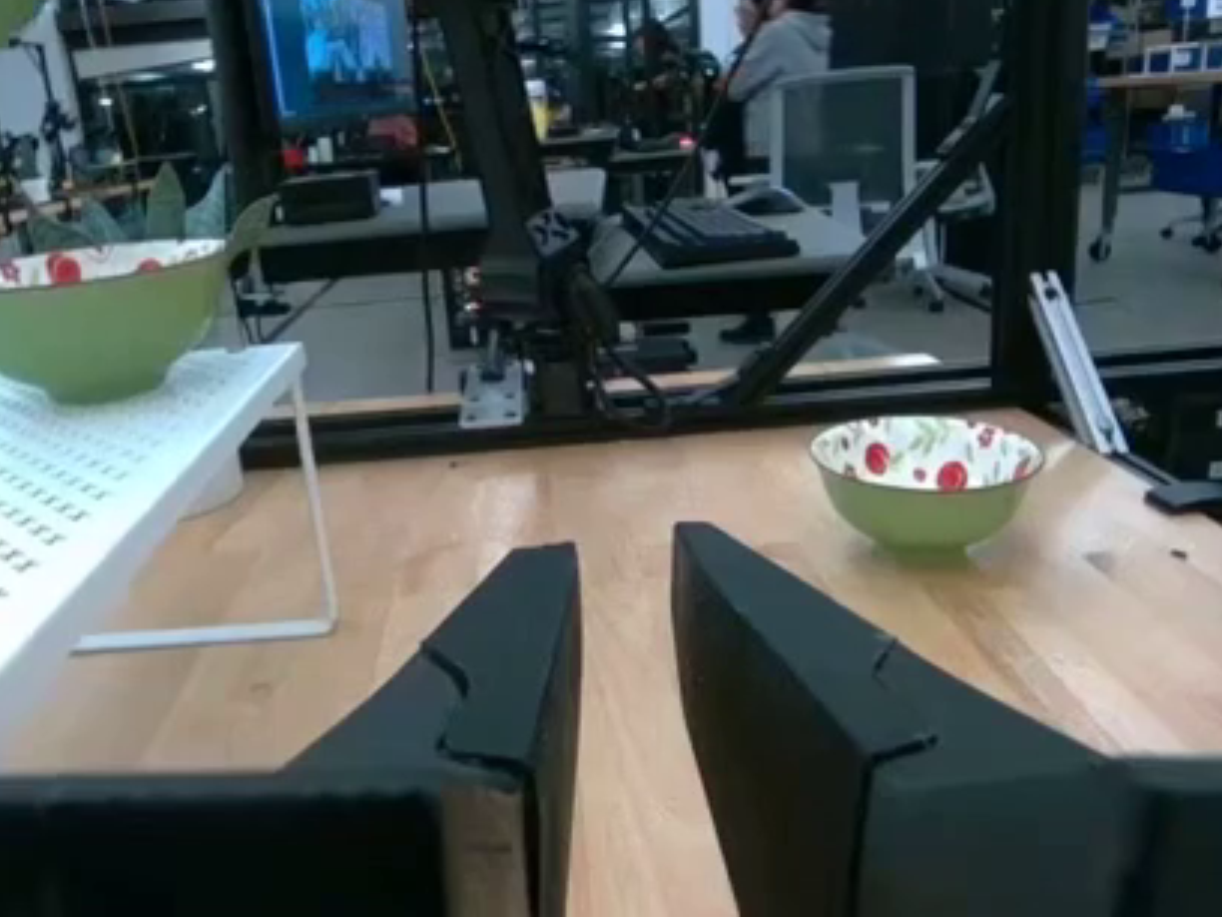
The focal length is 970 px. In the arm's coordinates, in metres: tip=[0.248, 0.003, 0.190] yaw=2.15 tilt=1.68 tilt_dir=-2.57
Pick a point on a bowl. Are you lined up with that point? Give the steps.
Bowl: at (76, 319)
Going straight down, the gripper lands: below the image
Gap right in the image ≈ -0.178 m
Gap up in the image ≈ 0.251 m
Image right, in the arm's axes = (cos(yaw), sin(yaw)) = (cos(2.15), sin(2.15)) = (-0.547, 0.837)
Image up, in the arm's axes = (-sin(yaw), cos(yaw)) = (-0.837, -0.547)
Move = gap right · image right + gap up · image up = -0.178 · (-0.547, 0.837) + 0.251 · (-0.837, -0.547) = (-0.113, -0.286) m
Goal = tip + move = (0.248, 0.003) + (-0.113, -0.286) = (0.135, -0.283) m
Length of the move = √((-0.113)² + (-0.286)²) = 0.308 m
Lined up (within 0.02 m)? 0.308 ≥ 0.02, so no
